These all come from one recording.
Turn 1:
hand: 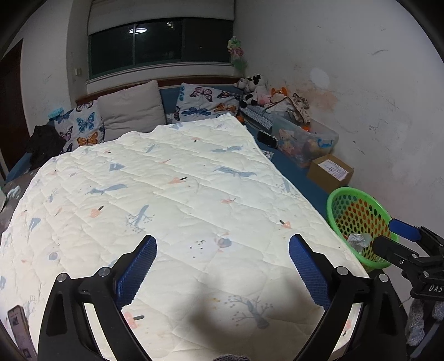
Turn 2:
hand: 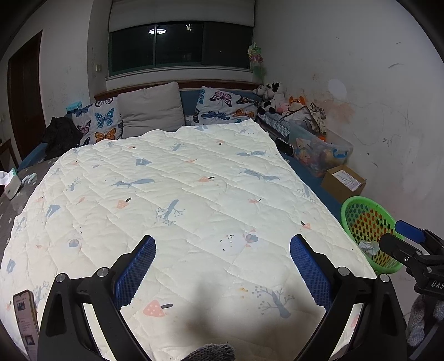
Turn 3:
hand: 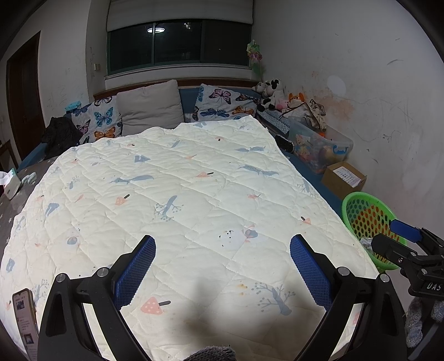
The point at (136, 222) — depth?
10.0 inches
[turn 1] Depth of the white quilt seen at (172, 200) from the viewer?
11.7 inches
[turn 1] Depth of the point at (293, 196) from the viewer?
12.6 inches
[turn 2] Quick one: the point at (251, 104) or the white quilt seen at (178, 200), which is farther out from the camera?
the point at (251, 104)
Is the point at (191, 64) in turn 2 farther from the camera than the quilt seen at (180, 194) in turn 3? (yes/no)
yes
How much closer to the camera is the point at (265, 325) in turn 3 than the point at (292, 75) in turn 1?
37.9 inches
